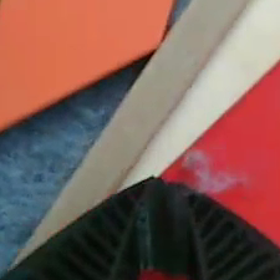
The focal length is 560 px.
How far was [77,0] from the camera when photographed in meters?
0.12

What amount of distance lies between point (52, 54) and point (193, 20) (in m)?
0.03

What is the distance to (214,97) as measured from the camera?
0.12 meters

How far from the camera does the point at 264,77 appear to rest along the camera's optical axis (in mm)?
117

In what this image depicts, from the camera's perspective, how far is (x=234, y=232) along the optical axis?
105 millimetres

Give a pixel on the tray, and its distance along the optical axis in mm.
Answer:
[199,27], 117 mm

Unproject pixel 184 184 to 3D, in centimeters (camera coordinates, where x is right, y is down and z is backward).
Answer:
(1.0, 1.0, -12.2)

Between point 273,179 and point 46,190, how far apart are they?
0.05 meters

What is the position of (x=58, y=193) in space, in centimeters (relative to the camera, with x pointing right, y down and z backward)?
(-1.8, 1.2, -12.9)

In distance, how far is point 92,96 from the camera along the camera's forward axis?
0.406 ft

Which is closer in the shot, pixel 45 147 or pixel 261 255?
pixel 261 255

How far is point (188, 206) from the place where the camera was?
11.4 cm

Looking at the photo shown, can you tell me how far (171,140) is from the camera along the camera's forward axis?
12.5 centimetres

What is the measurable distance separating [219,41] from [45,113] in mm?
41

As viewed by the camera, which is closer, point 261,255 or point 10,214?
point 261,255

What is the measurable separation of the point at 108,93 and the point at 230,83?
2.7 cm

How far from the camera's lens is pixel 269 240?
4.04 inches
